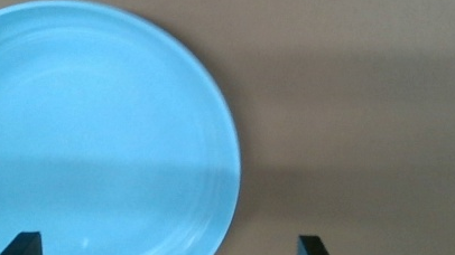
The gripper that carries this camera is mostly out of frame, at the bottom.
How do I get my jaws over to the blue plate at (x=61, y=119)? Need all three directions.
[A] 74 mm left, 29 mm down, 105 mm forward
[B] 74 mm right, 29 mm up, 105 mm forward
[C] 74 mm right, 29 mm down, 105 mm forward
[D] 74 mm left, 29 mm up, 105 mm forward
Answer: [D] 74 mm left, 29 mm up, 105 mm forward
